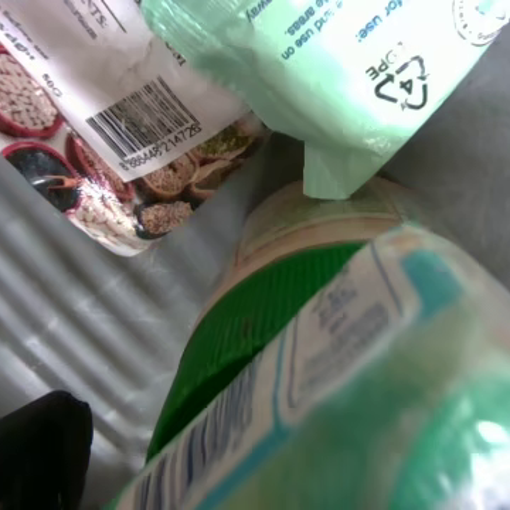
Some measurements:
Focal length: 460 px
**Wiping the photo from its left edge toward its right edge, which gets reached sooner, the barcode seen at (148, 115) or the teal packet seen at (343, 68)?**
the barcode

**If this photo were flipped left to right, which half would the barcode appear in, left or right?**
right

**Which side edge, left or right, could the teal packet seen at (343, 68) reach with the shorter sideways trip?**
right

